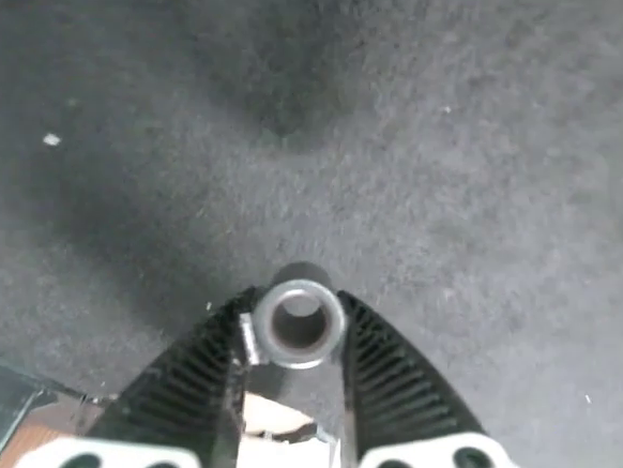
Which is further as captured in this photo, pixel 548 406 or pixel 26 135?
pixel 548 406

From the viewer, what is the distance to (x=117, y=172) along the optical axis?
0.158 meters

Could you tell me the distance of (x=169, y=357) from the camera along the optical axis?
0.105 m

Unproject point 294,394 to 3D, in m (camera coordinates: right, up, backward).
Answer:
(-0.008, -0.073, -0.220)

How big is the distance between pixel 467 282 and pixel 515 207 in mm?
34

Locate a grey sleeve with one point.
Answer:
(298, 321)

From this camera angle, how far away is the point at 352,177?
151 millimetres

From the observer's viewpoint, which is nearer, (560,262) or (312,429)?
(560,262)

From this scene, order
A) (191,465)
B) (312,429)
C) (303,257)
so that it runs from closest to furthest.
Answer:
(191,465), (303,257), (312,429)

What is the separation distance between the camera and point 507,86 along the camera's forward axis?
13.1cm

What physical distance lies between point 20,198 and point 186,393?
11.3 centimetres

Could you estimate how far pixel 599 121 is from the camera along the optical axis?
0.438 ft

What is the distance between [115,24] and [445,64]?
8.9 centimetres

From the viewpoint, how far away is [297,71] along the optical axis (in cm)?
13.3

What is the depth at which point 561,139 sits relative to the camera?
0.138 m

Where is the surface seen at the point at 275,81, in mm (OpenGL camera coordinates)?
(-10, 43, -136)

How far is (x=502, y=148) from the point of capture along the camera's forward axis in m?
0.141

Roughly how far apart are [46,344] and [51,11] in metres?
0.144
